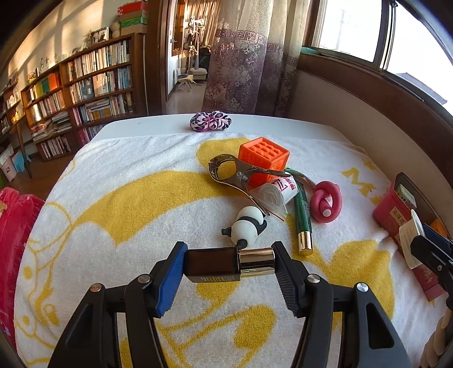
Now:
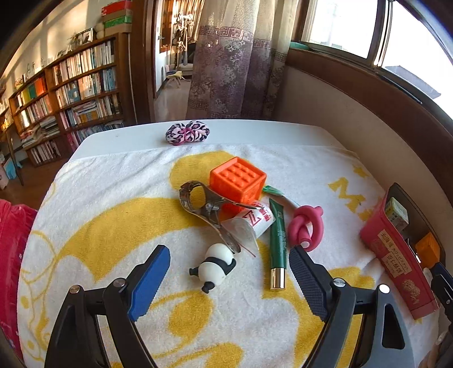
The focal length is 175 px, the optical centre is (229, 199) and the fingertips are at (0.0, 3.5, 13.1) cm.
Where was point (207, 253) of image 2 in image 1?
[239, 215]
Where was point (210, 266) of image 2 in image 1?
[244, 224]
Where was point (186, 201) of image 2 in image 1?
[214, 174]
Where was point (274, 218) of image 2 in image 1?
[298, 189]
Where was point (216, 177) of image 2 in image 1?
[246, 151]
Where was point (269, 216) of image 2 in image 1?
[294, 186]
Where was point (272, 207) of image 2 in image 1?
[295, 180]
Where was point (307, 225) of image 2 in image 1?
[326, 198]
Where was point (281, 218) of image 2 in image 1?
[303, 192]
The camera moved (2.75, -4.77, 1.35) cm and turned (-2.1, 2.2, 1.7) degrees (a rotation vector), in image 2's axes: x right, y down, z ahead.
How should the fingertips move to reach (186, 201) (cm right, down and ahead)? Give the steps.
In image 1: (214, 174)
Lens distortion: small
Corrected for the turn = (214, 174) rotated by (2.1, -2.2, -1.7) degrees = (206, 168)
Disparity in y = 168 - 201 = -33 px
Pixels from centre = 168 - 199 = -31 px
Depth = (focal length * move down - pixels from centre * move ahead) / disparity = (175 * (-4.77) - (-31) * 1.35) / (-33) = (-834.75 - (-41.85)) / (-33) = -792.9 / (-33) = 24.0 cm
Right of the camera = (x - centre x) * depth / focal length = (186 - 229) * 24.0 / 175 = -5.9 cm
Down from the camera = (y - centre y) * depth / focal length = (201 - 199) * 24.0 / 175 = 0.3 cm
Offset = (right, down, depth) - fingertips = (-5.9, 0.3, 24.0) - (0.0, 3.5, 13.1) = (-5.9, -3.2, 10.9) cm
Between the fingers? no
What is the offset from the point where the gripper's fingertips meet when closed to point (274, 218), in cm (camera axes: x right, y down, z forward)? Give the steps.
In image 1: (298, 189)
Lens distortion: small
Corrected for the turn = (298, 189) rotated by (2.1, -2.2, -1.7) degrees = (290, 181)
Disparity in y = 181 - 218 = -37 px
Pixels from centre = 181 - 199 = -18 px
Depth = (focal length * move down - pixels from centre * move ahead) / disparity = (175 * (-4.77) - (-18) * 1.35) / (-37) = (-834.75 - (-24.3)) / (-37) = -810.45 / (-37) = 21.9 cm
Right of the camera ~ 5.8 cm
Down from the camera ~ 2.5 cm
Offset = (right, down, depth) - fingertips = (5.8, 2.5, 21.9) - (0.0, 3.5, 13.1) = (5.8, -1.0, 8.8) cm
Between the fingers? no
